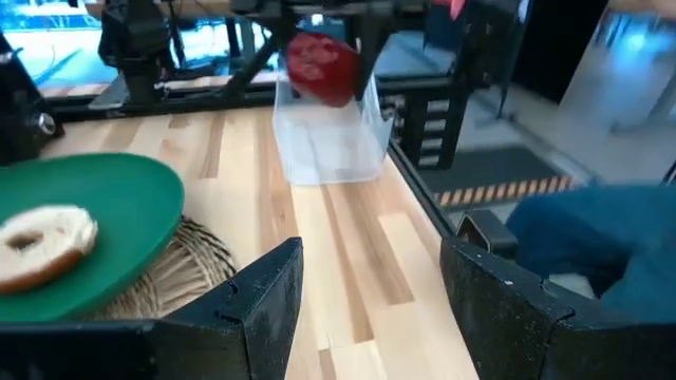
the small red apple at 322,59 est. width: 61 millimetres
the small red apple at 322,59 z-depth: 279 millimetres
